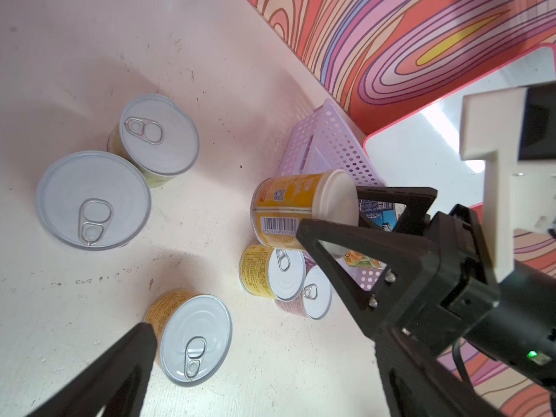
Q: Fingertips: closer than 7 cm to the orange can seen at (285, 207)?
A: no
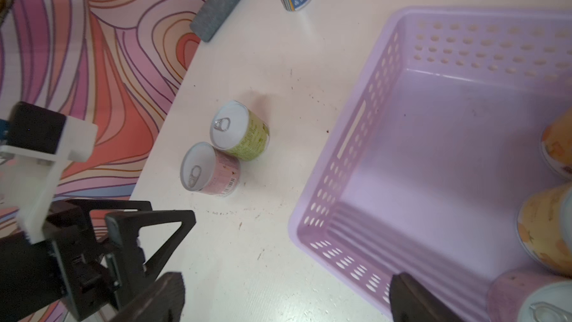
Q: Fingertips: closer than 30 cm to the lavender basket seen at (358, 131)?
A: yes
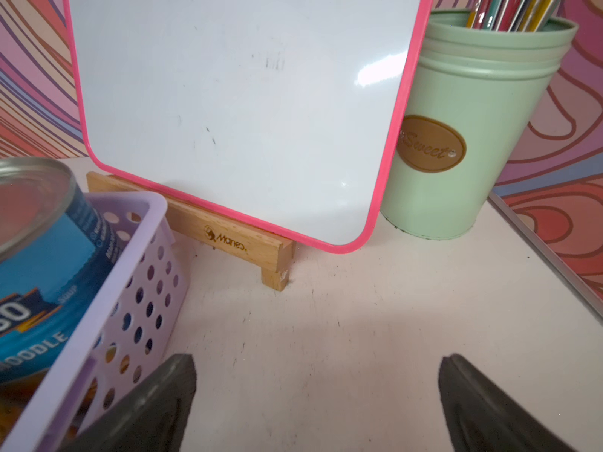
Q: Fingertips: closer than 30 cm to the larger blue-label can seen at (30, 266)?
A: yes
